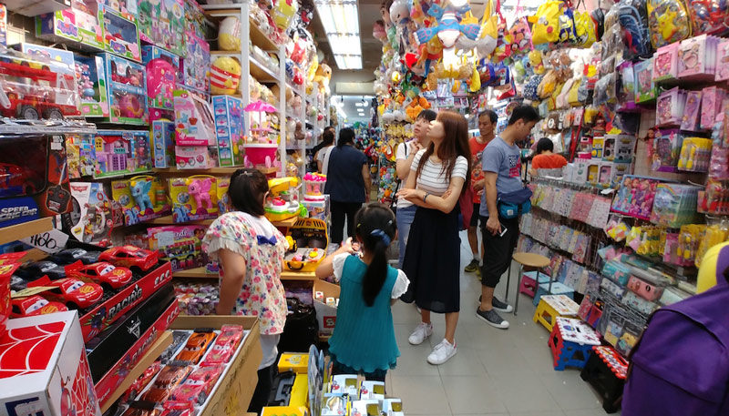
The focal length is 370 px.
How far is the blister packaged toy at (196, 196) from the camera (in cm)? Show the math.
Endpoints: (169, 199), (218, 199)
Real size: about 31.1 cm
Apparent size = 218 - 169 = 49 px
Depth = focal length * real size / apparent size = 370 * 31.1 / 49 = 234.8 cm
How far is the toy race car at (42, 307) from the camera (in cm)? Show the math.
Endpoints: (10, 315), (67, 307)
Real size: about 11.5 cm
Apparent size = sqrt((67 - 10)^2 + (315 - 307)^2) = 58 px
Depth = focal length * real size / apparent size = 370 * 11.5 / 58 = 73.4 cm
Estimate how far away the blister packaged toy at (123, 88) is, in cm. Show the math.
Endpoints: (122, 57), (131, 124)
Real size: about 38.0 cm
Apparent size = sqrt((131 - 122)^2 + (124 - 57)^2) = 68 px
Depth = focal length * real size / apparent size = 370 * 38.0 / 68 = 206.8 cm
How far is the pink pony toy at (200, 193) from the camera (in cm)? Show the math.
Endpoints: (199, 177), (199, 208)
Real size: about 19.7 cm
Apparent size = 208 - 177 = 31 px
Depth = focal length * real size / apparent size = 370 * 19.7 / 31 = 235.1 cm
